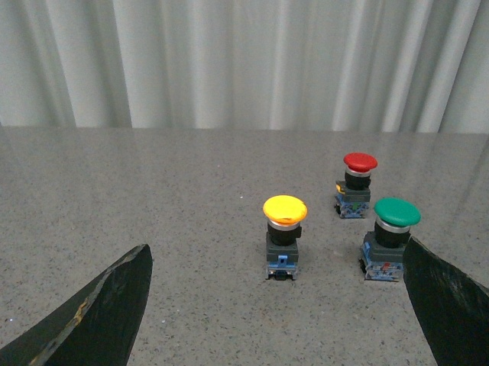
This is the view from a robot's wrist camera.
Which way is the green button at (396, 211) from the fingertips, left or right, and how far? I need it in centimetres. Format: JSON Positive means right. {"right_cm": 12.3}
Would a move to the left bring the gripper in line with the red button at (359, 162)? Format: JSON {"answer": false}
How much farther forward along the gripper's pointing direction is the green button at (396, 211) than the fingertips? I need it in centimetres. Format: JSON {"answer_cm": 14.0}
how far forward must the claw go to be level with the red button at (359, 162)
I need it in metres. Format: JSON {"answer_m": 0.242}
